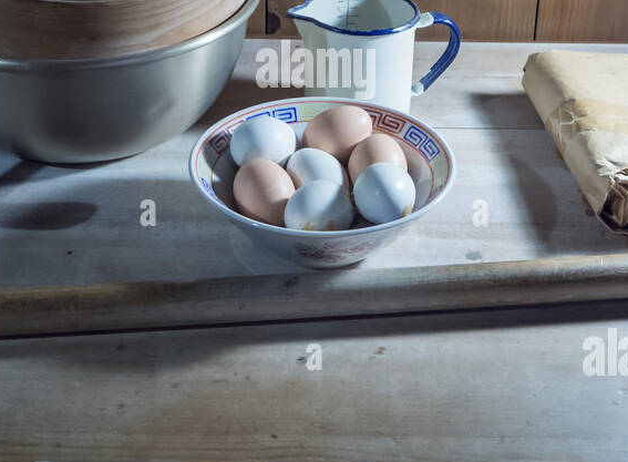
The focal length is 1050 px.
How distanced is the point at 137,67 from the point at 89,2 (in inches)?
2.9

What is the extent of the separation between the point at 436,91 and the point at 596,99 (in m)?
0.20

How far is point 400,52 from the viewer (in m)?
1.03

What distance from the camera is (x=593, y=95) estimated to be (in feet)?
3.40

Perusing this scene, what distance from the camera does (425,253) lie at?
3.00 ft

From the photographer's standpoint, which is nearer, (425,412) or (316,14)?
(425,412)

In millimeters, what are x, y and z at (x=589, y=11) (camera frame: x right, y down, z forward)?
(357, -283, 1338)

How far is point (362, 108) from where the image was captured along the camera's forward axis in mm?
946

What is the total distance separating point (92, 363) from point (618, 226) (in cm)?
46

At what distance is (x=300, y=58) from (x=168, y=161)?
0.25 m

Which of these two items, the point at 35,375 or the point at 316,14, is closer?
the point at 35,375

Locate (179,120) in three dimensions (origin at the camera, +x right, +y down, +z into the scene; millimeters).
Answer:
(-128, -106, 1002)

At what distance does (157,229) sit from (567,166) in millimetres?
402

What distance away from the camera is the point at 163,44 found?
912 mm

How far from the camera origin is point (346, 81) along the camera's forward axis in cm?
103

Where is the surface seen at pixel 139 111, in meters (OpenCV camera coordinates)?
(-0.16, -0.11, 0.95)

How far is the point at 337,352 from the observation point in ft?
2.68

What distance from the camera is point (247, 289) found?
32.6 inches

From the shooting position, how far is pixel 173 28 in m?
0.91

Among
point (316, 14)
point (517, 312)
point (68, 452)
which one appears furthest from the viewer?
point (316, 14)

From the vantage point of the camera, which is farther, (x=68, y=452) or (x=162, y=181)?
(x=162, y=181)

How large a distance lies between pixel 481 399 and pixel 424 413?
0.15 ft

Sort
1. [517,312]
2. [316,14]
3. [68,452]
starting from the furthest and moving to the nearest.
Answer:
[316,14]
[517,312]
[68,452]
